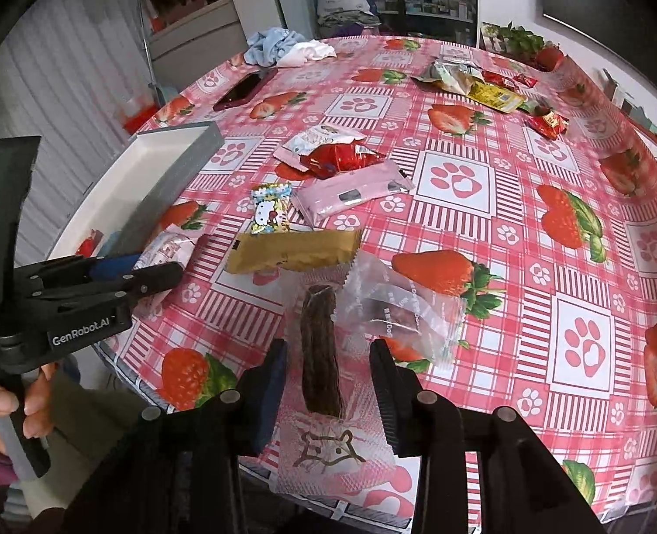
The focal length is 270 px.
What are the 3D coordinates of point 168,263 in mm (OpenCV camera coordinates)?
(-109, -3, 161)

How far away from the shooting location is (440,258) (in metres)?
0.175

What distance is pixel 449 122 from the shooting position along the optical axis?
0.260m

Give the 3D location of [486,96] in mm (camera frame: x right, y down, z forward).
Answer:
(229, -250, 283)

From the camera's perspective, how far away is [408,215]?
198 mm

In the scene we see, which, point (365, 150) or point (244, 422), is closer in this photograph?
point (244, 422)

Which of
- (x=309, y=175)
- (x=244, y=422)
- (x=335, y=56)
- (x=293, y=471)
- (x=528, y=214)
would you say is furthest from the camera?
(x=335, y=56)

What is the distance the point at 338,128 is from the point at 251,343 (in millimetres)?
222

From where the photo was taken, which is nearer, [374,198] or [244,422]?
[244,422]

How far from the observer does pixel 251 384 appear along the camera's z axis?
80 mm

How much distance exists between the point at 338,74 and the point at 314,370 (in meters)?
0.456

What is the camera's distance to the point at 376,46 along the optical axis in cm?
46.3

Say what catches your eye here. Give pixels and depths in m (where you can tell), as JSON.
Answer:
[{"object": "clear packet", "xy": [396, 315]}, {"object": "dark brown bar", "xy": [321, 349], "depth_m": 0.123}]

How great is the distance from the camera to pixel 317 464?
0.390 ft

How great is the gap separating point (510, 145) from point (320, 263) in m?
0.255

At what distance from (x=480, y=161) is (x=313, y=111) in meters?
0.216

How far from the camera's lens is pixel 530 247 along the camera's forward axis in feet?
0.548

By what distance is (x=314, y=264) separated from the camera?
0.178 meters
